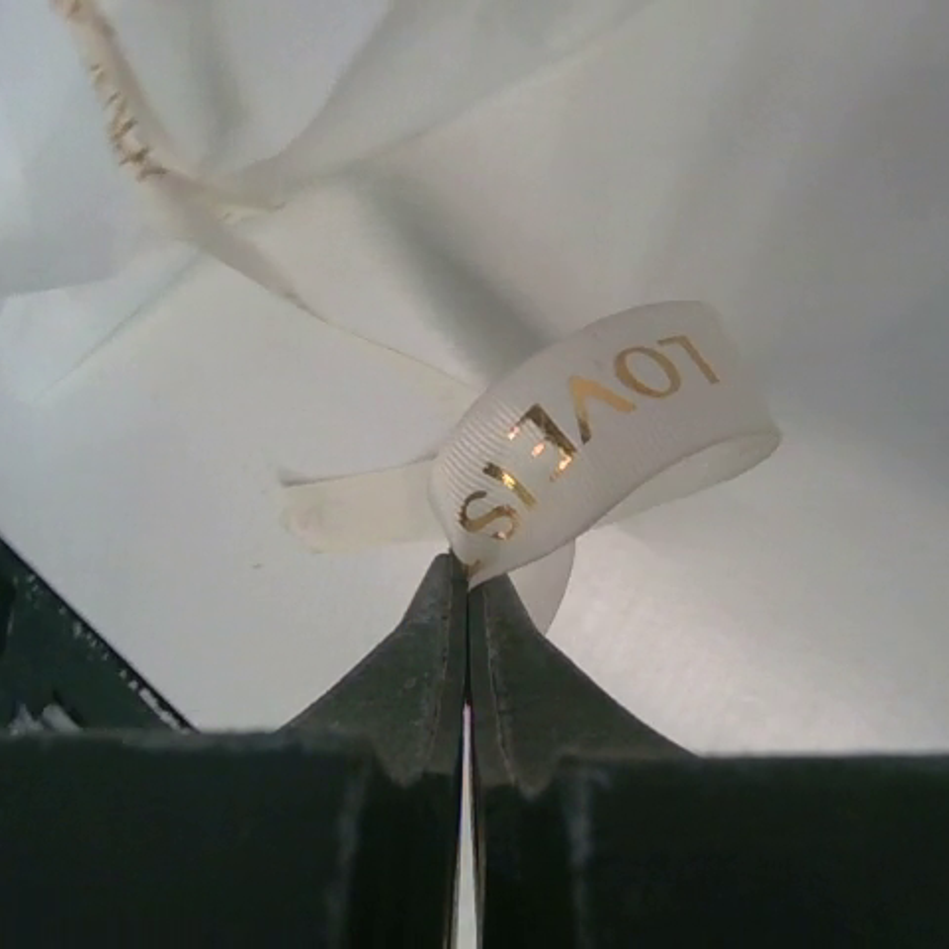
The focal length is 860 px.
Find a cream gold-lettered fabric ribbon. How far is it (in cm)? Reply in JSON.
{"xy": [625, 420], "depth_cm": 12.0}
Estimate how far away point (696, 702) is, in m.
0.228
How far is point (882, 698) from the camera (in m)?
0.203
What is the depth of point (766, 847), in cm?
3.1
